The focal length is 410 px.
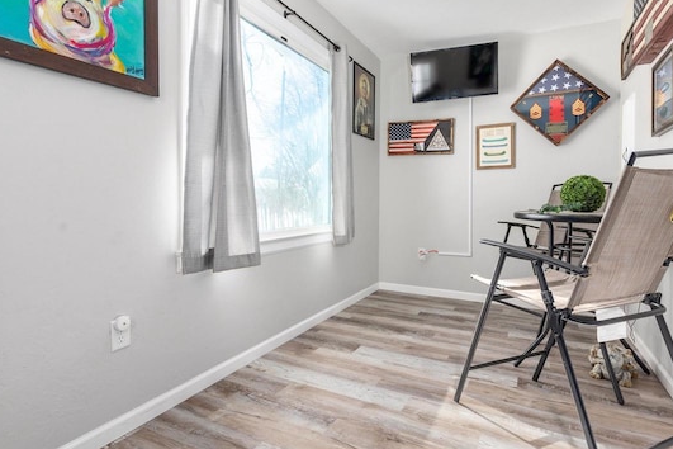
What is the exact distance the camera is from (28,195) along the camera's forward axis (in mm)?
1305

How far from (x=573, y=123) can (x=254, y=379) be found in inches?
125

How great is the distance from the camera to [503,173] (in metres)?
3.70

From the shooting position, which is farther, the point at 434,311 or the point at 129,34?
the point at 434,311

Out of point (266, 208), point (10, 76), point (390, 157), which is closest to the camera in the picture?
point (10, 76)

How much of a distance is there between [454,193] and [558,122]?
1.03 meters

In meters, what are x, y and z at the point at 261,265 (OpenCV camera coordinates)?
(-0.45, 0.25, 2.44)

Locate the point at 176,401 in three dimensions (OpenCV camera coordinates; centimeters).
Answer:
(-73, 81, 185)

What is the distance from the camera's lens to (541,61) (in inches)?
139

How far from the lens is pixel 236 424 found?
1.69 meters

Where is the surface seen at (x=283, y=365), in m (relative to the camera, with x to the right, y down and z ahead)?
(-0.30, 0.80, 2.30)

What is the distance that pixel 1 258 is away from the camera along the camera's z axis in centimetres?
124

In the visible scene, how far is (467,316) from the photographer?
3292 millimetres

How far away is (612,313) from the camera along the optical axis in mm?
1370

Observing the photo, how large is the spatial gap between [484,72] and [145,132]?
2956mm

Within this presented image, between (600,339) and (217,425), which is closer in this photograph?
(600,339)

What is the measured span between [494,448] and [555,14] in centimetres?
318

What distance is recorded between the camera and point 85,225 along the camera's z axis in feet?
4.83

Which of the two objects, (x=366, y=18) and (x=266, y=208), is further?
(x=366, y=18)

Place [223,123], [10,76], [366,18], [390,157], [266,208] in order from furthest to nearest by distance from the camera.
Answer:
[390,157], [366,18], [266,208], [223,123], [10,76]

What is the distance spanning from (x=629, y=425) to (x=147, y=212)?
2.19m

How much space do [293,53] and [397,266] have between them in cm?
231

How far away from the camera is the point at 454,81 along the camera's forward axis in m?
3.67
